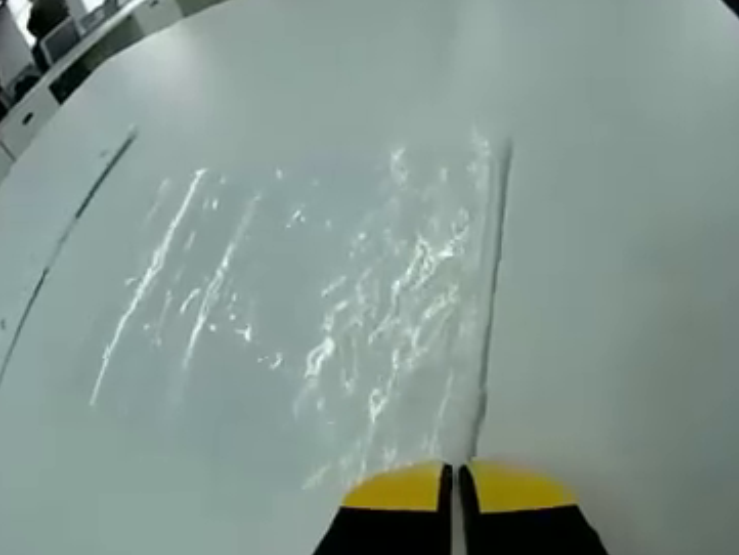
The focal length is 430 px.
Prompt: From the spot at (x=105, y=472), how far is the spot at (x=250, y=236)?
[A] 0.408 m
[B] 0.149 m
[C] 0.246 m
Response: [B]

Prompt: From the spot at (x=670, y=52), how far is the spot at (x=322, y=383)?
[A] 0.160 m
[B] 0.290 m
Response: [B]

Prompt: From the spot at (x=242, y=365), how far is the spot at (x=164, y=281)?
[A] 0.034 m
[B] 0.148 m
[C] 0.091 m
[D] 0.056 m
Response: [C]

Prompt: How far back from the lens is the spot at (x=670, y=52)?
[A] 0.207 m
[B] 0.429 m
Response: [A]

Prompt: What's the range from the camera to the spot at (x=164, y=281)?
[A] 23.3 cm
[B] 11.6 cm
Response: [A]

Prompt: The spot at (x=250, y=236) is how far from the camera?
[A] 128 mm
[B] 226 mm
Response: [B]

